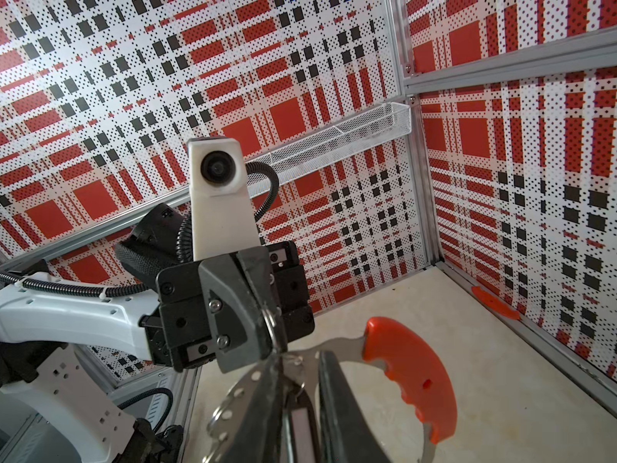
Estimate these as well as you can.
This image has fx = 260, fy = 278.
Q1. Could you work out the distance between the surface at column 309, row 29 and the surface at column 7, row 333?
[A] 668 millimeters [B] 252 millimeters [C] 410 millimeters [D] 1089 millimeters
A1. A

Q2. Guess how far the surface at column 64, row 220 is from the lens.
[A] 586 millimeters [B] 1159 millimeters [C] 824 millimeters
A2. A

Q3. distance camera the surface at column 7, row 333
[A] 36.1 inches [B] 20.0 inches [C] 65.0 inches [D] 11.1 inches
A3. D

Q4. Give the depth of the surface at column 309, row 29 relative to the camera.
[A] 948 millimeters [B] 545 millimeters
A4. B

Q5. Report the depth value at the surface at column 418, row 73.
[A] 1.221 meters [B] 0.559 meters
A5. B

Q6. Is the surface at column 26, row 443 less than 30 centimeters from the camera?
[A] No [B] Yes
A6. A

